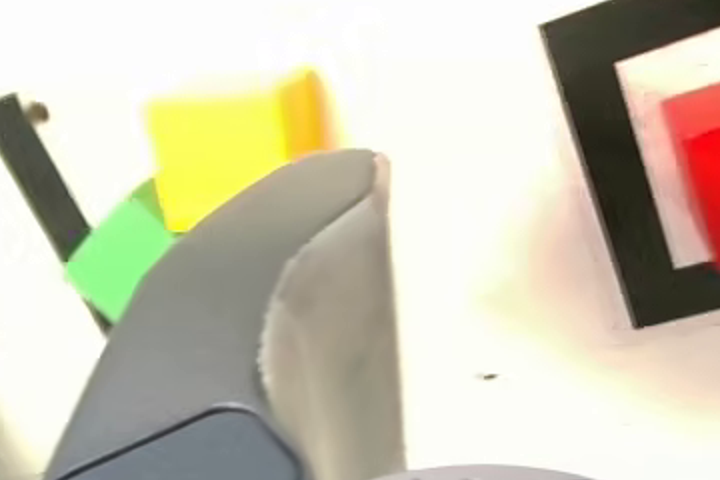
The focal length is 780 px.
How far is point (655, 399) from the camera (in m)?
0.270
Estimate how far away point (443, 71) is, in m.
0.239
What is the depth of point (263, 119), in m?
0.212
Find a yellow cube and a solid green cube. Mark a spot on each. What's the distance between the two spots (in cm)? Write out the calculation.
Yellow cube: pixel (225, 141), depth: about 21.6 cm
Solid green cube: pixel (115, 259), depth: about 24.0 cm
Gap in the image plane: about 5.1 cm
Depth gap = 24.0 - 21.6 = 2.4 cm
Total distance = sqrt(gap in the image plane^2 + depth gap^2) = sqrt(5.1^2 + 2.4^2) = 5.6 cm
